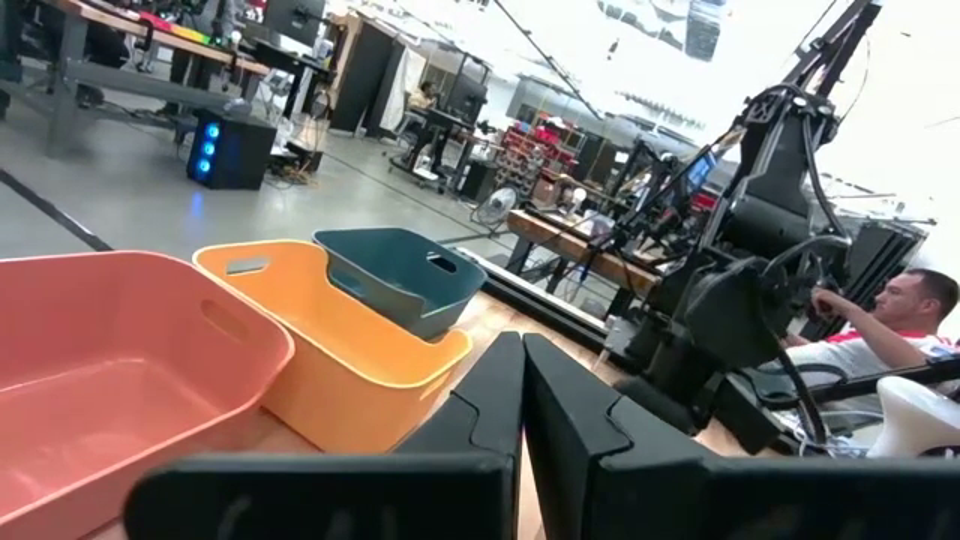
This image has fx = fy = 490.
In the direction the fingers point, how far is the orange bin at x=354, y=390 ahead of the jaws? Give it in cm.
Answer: 16.4 centimeters
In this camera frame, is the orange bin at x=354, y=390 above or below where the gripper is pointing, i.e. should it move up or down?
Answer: down
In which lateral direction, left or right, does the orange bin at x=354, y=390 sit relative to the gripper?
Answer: left
